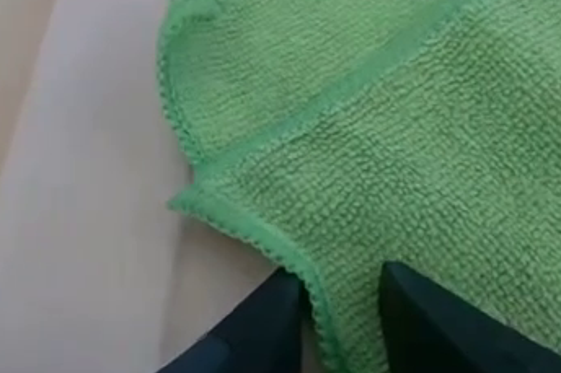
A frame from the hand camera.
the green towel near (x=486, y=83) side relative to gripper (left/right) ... Right
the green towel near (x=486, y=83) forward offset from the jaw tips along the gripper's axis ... 2.7 centimeters
